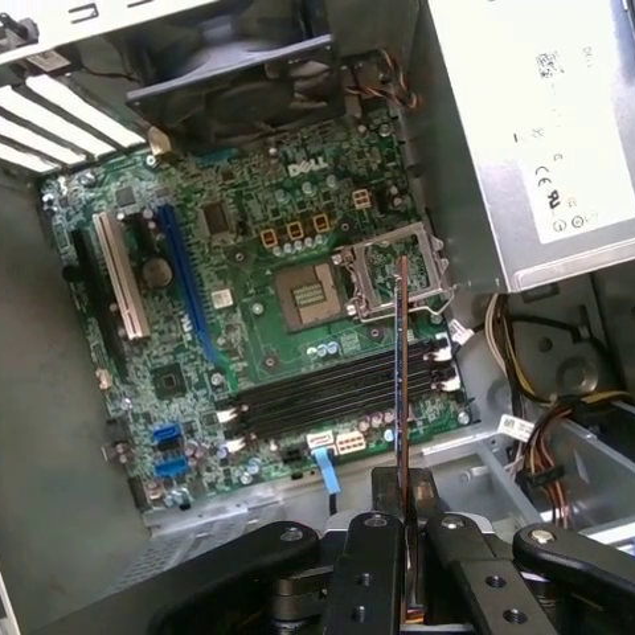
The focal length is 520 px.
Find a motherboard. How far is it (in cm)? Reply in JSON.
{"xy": [230, 274], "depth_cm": 35.8}
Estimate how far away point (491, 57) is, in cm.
21.1
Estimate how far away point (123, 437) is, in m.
0.356
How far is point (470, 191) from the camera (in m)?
0.231
